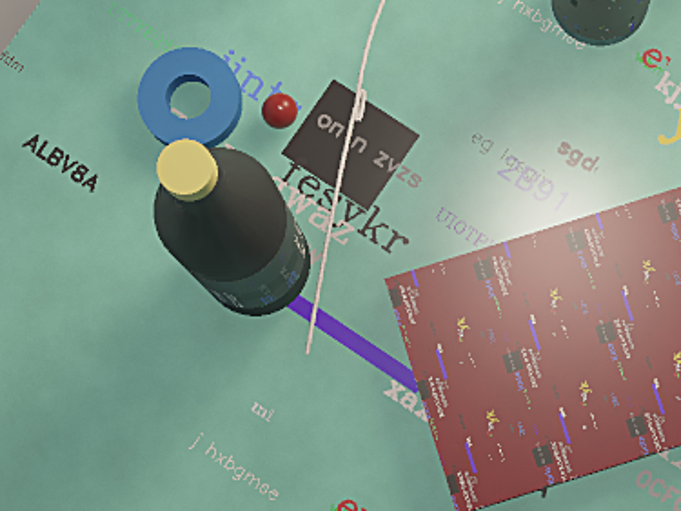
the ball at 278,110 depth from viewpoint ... 1.3 meters
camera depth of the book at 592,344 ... 1.2 meters
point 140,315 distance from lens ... 1.3 meters
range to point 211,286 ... 1.1 meters
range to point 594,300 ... 1.2 meters
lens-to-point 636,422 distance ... 1.2 meters
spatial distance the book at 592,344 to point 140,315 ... 0.3 meters
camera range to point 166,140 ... 1.3 meters
